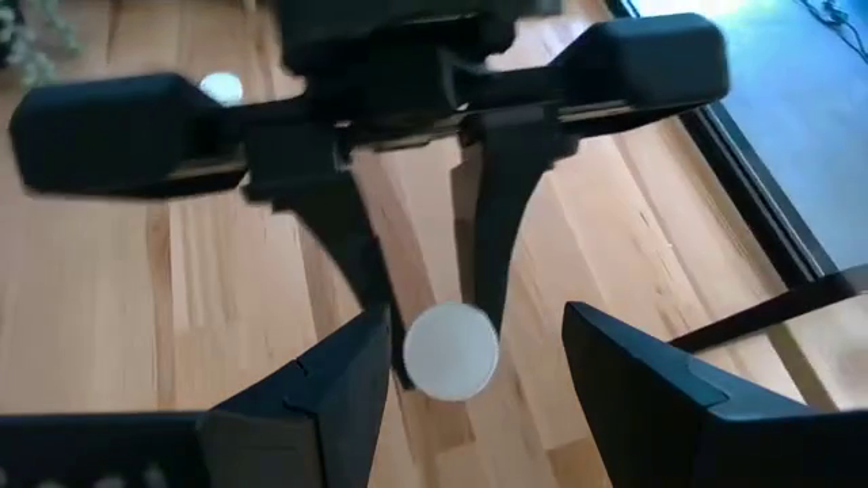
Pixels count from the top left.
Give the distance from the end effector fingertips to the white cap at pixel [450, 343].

0.5 inches

